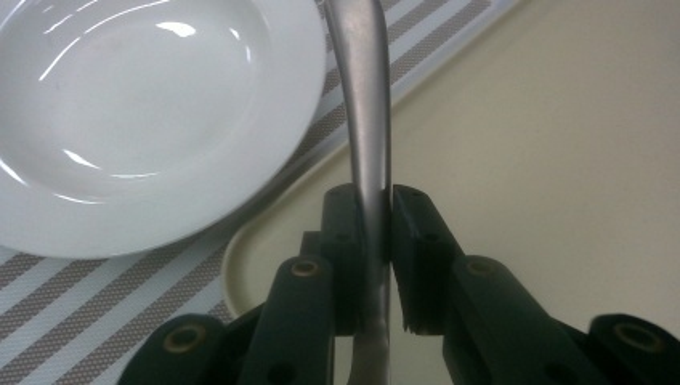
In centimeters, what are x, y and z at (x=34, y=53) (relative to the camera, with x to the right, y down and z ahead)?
(-17.6, -8.0, 19.9)

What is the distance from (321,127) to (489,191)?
10.6cm

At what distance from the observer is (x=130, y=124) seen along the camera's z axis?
0.659ft

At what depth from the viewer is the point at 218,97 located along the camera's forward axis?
0.677 ft

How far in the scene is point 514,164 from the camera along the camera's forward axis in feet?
0.678

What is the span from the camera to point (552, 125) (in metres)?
0.216

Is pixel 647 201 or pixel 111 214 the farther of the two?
pixel 647 201

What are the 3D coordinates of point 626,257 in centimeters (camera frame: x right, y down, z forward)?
(16.1, 3.6, 19.4)

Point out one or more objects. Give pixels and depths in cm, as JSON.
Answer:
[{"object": "metal spoon", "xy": [366, 121], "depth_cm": 9.3}]

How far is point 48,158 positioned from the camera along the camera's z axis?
184 millimetres

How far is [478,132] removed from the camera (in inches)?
8.32

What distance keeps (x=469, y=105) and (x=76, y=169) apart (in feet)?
0.748

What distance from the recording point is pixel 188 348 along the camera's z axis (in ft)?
0.176

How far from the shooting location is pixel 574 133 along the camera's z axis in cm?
21.5

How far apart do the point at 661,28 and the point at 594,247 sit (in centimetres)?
17.7

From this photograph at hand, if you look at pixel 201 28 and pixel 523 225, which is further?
pixel 201 28

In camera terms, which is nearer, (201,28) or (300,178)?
(300,178)

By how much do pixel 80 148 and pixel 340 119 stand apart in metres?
0.148
